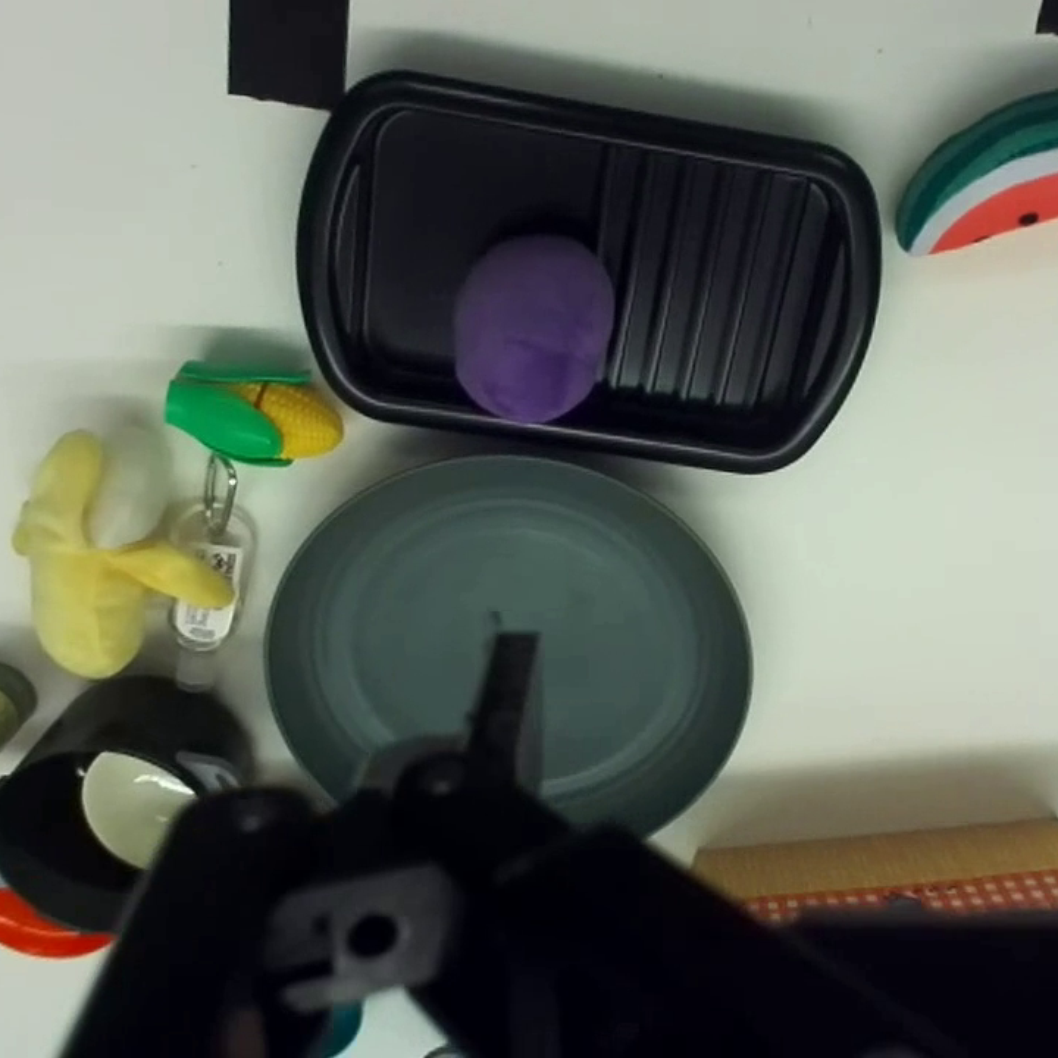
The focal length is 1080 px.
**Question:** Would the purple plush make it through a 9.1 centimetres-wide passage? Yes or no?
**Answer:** Yes.

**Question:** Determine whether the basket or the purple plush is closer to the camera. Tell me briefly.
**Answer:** The purple plush sits closer.

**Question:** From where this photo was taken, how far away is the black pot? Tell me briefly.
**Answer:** Close to 55.1 centimetres.

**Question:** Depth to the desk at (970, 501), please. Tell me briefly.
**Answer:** It's 55.4 centimetres away.

